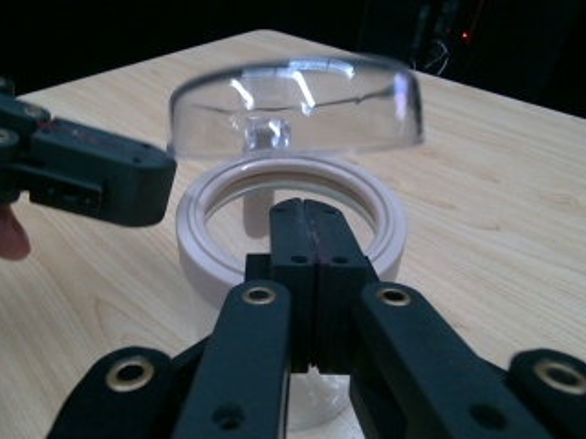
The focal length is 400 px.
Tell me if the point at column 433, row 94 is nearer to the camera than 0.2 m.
no
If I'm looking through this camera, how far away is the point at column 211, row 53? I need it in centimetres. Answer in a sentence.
Measured from the camera, the point at column 211, row 53 is 52.9 cm away.
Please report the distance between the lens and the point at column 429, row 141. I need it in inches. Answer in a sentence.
The distance between the lens and the point at column 429, row 141 is 14.4 in.
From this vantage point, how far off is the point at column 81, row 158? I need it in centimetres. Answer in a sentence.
The distance from the camera to the point at column 81, row 158 is 10.7 cm.
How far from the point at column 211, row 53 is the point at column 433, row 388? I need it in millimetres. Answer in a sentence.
The point at column 433, row 388 and the point at column 211, row 53 sit about 551 mm from each other.
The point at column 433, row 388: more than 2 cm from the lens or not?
yes
